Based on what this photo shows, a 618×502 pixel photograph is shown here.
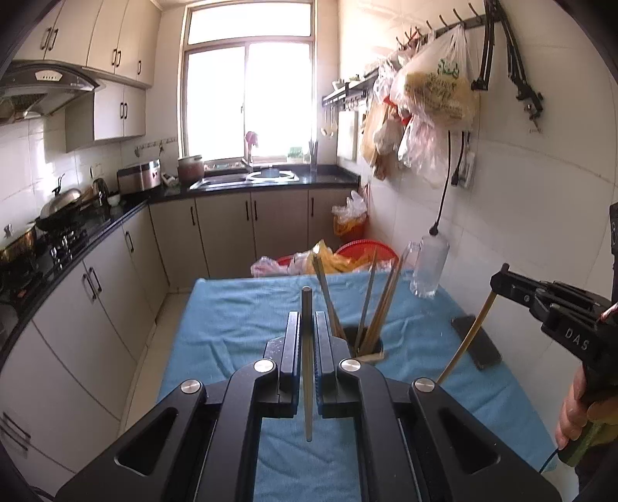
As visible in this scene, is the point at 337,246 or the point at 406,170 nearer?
the point at 406,170

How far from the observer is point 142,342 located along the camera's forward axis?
1.101 metres

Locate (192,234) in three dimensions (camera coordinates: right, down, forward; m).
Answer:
(-0.774, -0.155, 1.465)

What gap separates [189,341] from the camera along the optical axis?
42.7 centimetres

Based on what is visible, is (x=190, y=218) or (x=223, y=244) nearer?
(x=190, y=218)

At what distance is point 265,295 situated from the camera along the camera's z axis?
58.2 cm

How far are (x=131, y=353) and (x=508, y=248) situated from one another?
5.456ft

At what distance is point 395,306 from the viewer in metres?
0.553

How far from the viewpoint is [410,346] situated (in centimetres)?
43.6

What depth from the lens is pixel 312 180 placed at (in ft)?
4.935

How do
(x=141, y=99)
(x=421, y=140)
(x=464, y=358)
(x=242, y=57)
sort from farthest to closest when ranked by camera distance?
(x=242, y=57) → (x=141, y=99) → (x=421, y=140) → (x=464, y=358)

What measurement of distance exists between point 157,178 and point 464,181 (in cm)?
171.9

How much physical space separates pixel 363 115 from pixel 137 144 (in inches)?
72.16

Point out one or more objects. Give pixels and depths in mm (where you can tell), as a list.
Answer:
- dark holder cup [367,347]: 341 mm
- pale chopstick [306,370]
- blue tablecloth [231,320]: 496 mm

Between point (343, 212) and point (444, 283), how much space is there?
755 millimetres

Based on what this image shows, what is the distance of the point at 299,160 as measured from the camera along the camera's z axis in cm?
190.9

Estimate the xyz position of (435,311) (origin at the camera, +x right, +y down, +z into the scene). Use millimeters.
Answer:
(325, 138, 528)

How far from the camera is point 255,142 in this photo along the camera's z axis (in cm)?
156.9
